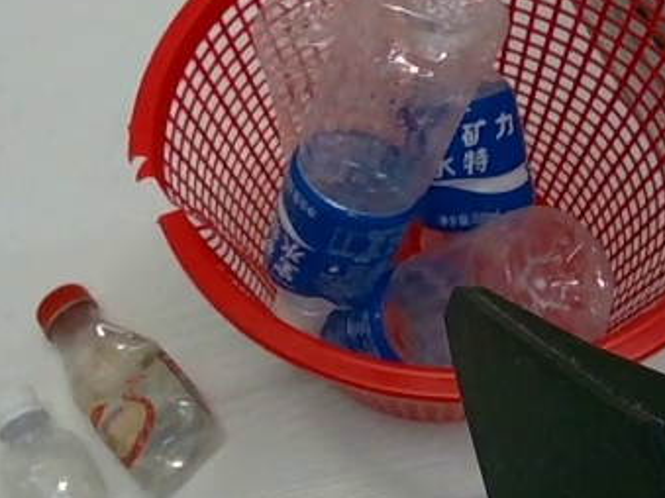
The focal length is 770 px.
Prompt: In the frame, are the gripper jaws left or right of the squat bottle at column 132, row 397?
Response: right

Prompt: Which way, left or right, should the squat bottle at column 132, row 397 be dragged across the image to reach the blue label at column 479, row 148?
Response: right

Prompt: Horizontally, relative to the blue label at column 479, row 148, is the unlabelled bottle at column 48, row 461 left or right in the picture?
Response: left

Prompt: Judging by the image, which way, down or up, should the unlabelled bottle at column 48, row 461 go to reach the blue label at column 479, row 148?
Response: up

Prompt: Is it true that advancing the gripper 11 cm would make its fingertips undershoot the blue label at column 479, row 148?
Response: Yes

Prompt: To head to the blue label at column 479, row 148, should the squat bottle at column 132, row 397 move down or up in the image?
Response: up

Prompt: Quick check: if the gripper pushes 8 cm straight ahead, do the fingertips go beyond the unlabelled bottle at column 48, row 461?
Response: No

